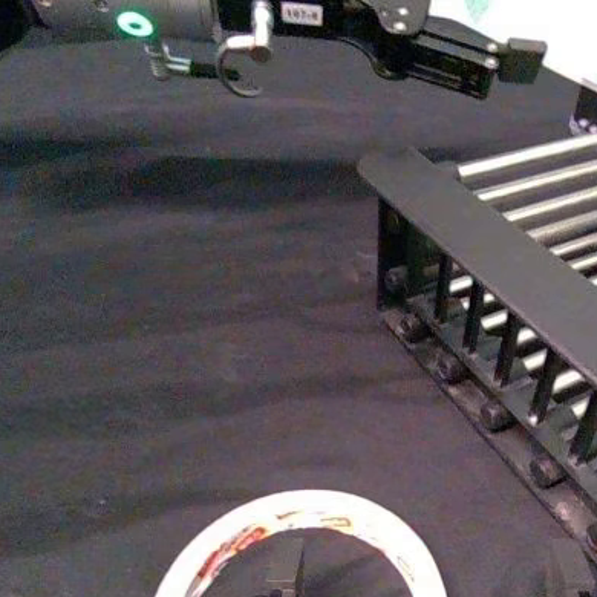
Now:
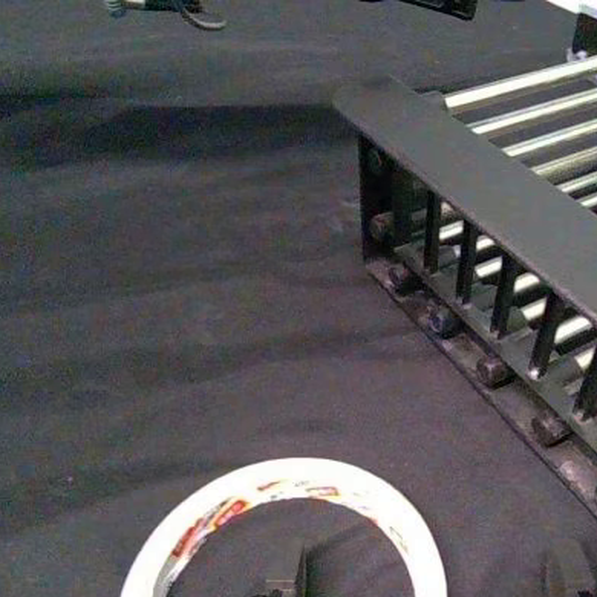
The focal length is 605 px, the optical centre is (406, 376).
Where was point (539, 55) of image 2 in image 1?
[544, 121]
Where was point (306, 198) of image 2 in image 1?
[325, 248]
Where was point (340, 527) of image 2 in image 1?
[351, 556]
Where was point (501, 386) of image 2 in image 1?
[502, 430]
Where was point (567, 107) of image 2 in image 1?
[568, 177]
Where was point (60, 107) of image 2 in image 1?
[97, 154]
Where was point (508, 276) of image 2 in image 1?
[512, 329]
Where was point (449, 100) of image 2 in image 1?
[462, 169]
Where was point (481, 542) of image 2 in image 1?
[481, 574]
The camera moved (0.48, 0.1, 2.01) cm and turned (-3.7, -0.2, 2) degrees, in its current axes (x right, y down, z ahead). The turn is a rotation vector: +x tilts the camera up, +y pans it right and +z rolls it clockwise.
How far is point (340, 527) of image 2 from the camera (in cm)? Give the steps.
In image 1: (351, 556)
Lens distortion: small
Without the rotation = (351, 556) rotated by (3.7, 0.2, -2) degrees = (360, 516)
Disparity in x = 360 − 340 = 20 px
Pixels from centre = 360 − 406 = -46 px
Depth = (focal length × move right − pixels from centre × move ahead) / disparity = (605 × 0.48 − (-46) × 2.01) / 20 = (290.4 − (-92.46)) / 20 = 382.86 / 20 = 19.1 cm
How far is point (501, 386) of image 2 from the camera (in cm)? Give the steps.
In image 1: (502, 430)
Lens distortion: small
Without the rotation = (502, 430) rotated by (3.7, 0.2, -2) degrees = (505, 387)
Disparity in x = 505 − 501 = 4 px, too small to triangulate
Depth by eye ≈ 23.0 cm
